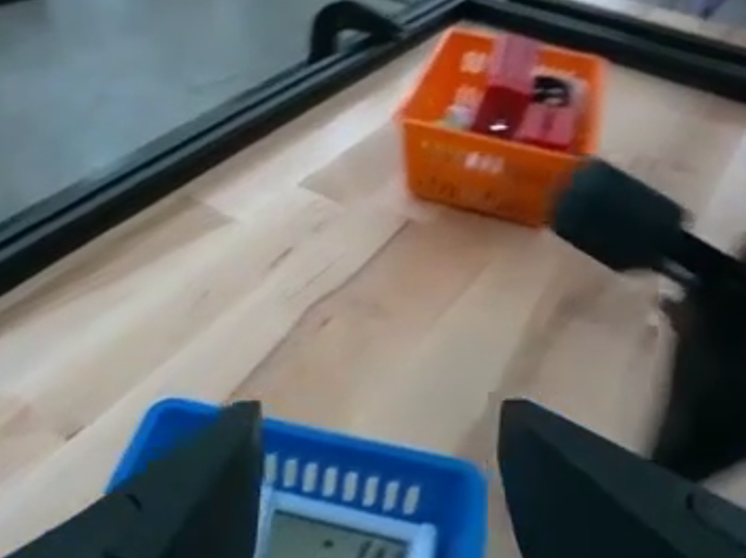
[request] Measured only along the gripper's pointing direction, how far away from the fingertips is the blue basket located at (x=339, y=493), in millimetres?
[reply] approx. 104 mm
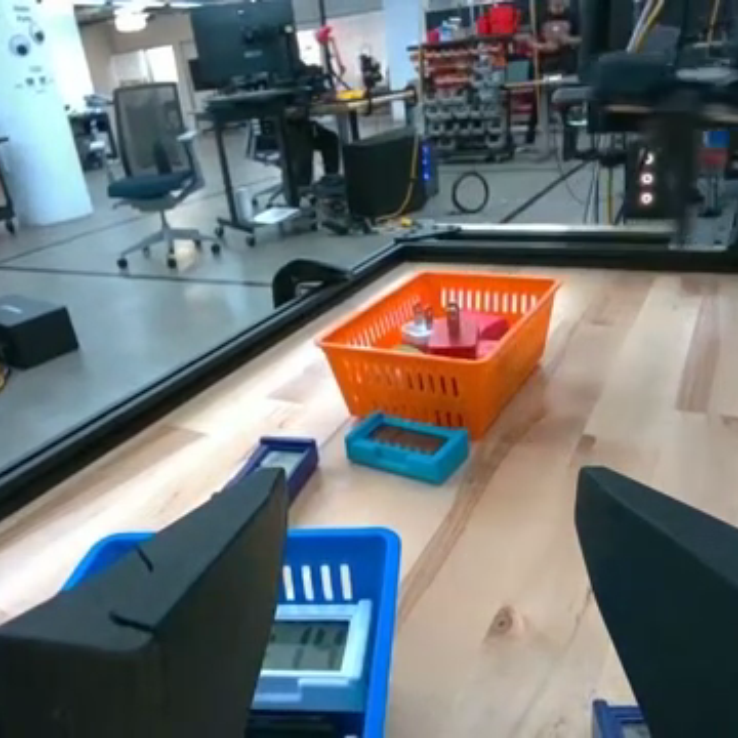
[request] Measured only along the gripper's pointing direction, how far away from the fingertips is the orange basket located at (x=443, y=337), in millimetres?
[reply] approx. 316 mm
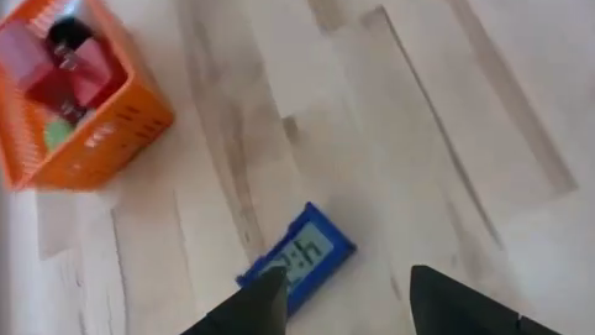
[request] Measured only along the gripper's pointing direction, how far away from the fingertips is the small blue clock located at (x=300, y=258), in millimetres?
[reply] approx. 98 mm
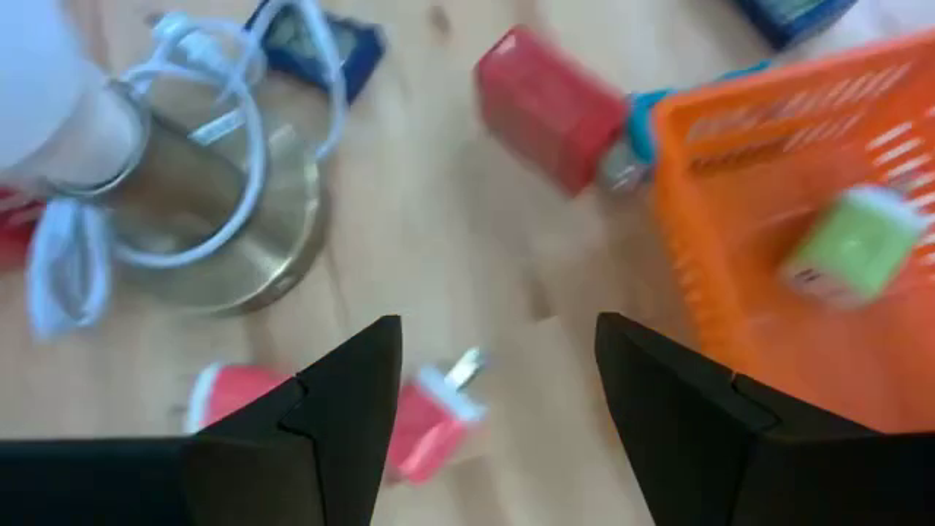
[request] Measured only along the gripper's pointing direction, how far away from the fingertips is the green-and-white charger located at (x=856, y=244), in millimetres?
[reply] approx. 63 mm
